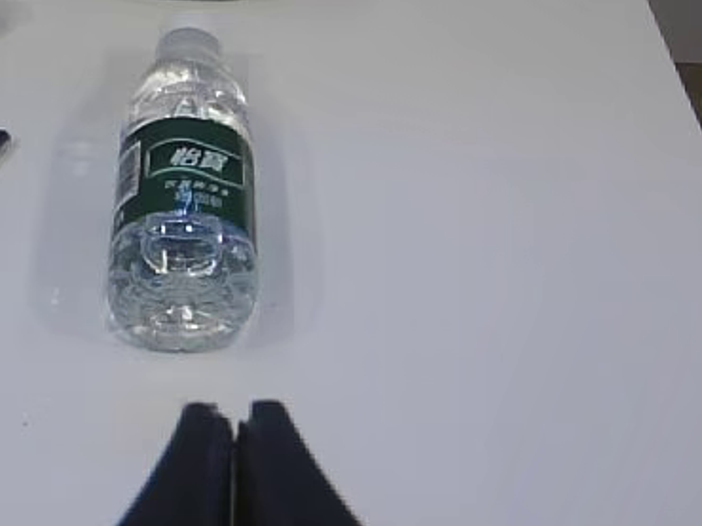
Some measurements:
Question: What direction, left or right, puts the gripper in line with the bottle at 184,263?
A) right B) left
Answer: B) left

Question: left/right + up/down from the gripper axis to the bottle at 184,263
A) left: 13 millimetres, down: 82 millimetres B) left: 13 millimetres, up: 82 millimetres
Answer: A) left: 13 millimetres, down: 82 millimetres

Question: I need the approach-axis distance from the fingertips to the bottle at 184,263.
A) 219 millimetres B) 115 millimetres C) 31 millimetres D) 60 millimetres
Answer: A) 219 millimetres

